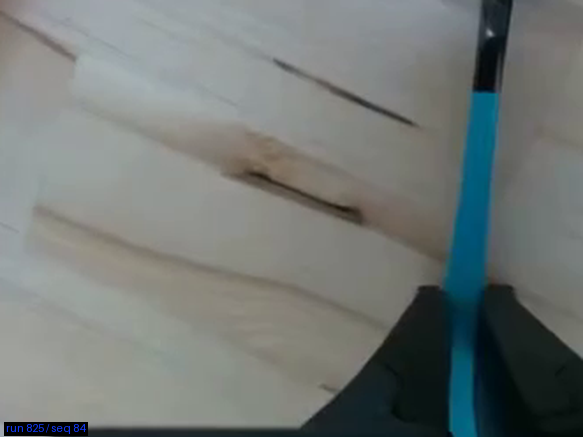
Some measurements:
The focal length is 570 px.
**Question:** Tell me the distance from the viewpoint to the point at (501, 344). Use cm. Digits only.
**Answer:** 7.4

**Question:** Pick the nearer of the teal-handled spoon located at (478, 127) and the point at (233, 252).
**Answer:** teal-handled spoon located at (478, 127)

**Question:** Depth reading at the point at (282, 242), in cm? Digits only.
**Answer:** 11.3

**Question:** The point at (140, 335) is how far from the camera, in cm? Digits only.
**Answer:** 12.9

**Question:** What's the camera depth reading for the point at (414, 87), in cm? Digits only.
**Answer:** 9.9

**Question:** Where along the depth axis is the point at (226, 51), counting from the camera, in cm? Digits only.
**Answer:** 10.8

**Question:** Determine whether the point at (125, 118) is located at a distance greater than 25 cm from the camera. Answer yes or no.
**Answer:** No

